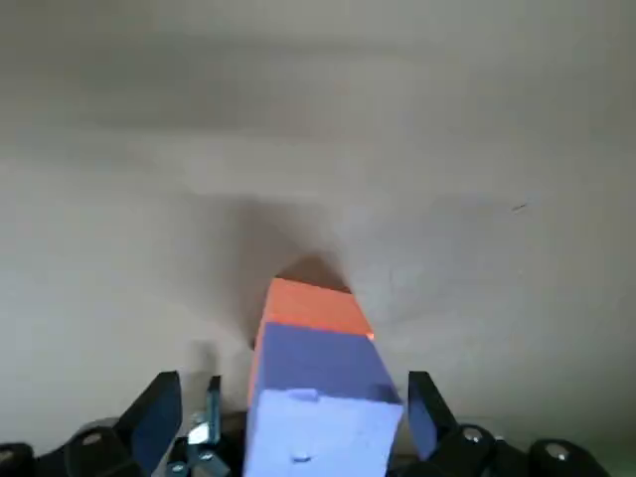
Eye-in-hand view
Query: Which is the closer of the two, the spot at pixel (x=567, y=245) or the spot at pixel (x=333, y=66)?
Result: Closer: the spot at pixel (x=333, y=66)
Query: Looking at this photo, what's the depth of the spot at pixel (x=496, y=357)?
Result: About 302 millimeters from the camera.
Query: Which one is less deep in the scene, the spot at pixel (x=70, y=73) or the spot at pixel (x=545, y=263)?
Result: Pretty sure it's the spot at pixel (x=70, y=73).
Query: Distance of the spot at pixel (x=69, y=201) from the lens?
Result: 238 millimeters.
